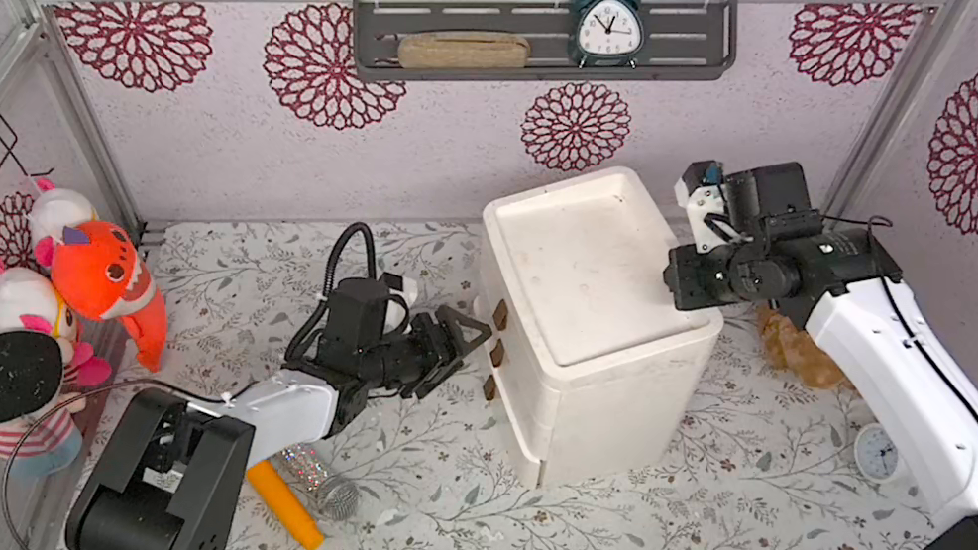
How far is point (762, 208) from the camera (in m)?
0.638
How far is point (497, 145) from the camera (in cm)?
117.4
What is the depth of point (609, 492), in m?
0.941
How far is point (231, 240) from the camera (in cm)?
121.8
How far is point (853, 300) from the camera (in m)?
0.540
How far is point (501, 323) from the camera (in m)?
0.867
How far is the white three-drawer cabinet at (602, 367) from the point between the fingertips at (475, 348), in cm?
21.3
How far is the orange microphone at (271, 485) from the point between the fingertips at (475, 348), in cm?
30.5
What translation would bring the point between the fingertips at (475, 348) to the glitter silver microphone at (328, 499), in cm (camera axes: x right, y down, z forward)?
-17.8, 17.9, -4.6
